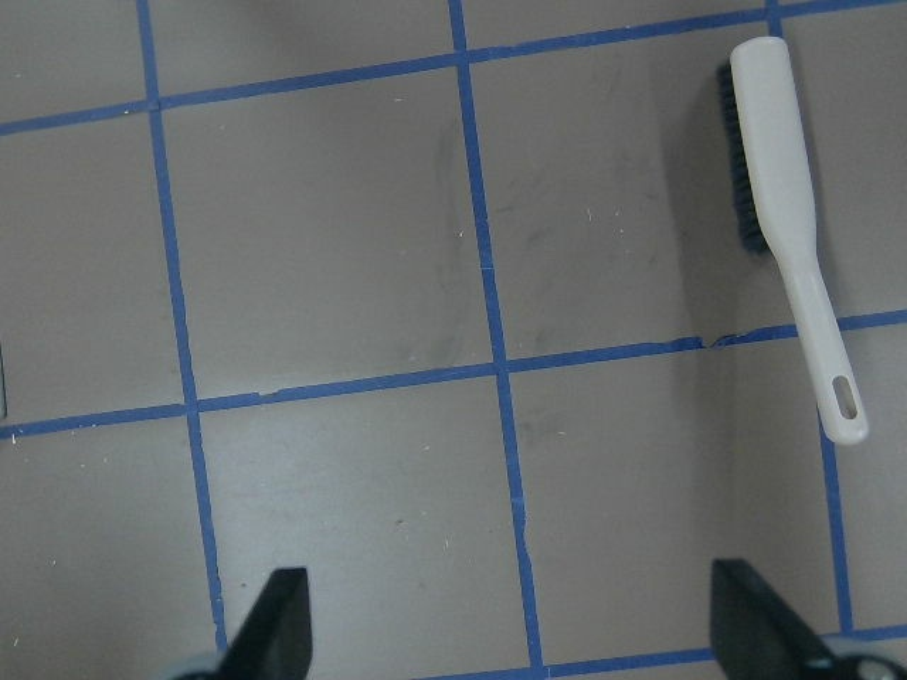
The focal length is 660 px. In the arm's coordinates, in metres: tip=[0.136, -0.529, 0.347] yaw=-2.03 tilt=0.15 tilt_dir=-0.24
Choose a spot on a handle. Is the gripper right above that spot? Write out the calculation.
Handle: pixel (839, 400)
Where the gripper would land: (492, 437)
Error right in the image ≈ 0.218 m
Error up in the image ≈ 0.029 m
Image right, in the arm's axes = (cos(yaw), sin(yaw)) = (cos(-2.03), sin(-2.03)) = (-0.443, -0.896)
Image up, in the arm's axes = (-sin(yaw), cos(yaw)) = (0.896, -0.443)
Move = error right × image right + error up × image up = 0.218 × (-0.443, -0.896) + 0.029 × (0.896, -0.443) = (-0.071, -0.208) m
Goal = tip + move = (0.136, -0.529) + (-0.071, -0.208) = (0.065, -0.737) m
Length of the move = √((-0.071)² + (-0.208)²) = 0.220 m
Lined up (within 0.02 m)? 0.220 ≥ 0.02, so no
